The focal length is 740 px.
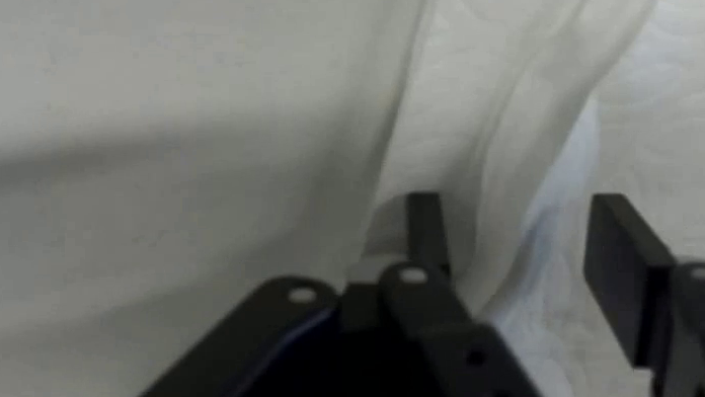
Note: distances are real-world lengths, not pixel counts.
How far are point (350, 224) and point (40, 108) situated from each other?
0.073m

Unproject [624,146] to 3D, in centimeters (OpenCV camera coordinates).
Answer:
(6.3, -1.2, 16.8)

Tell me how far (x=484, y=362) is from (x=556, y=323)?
0.089 metres

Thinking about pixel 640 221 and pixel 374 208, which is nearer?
pixel 640 221

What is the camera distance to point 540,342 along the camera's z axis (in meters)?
0.179

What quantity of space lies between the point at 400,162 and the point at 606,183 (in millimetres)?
49

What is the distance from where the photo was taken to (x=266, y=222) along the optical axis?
0.172 m

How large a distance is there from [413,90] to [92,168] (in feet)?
0.225

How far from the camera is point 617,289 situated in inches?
5.98

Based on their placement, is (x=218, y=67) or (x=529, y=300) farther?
(x=529, y=300)

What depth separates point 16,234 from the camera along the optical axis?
0.154m

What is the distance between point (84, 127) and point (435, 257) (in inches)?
2.88

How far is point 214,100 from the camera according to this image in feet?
0.505

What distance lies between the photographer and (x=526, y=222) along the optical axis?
0.163 metres

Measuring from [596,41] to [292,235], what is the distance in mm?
82

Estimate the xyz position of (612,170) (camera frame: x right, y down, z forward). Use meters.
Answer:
(0.060, -0.006, 0.170)

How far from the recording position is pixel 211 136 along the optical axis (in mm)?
158

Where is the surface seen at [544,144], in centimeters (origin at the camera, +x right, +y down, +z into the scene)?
(4.2, -1.2, 16.0)

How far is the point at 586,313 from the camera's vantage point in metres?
0.180

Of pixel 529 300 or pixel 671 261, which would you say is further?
pixel 529 300

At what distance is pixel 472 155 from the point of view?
6.51 inches
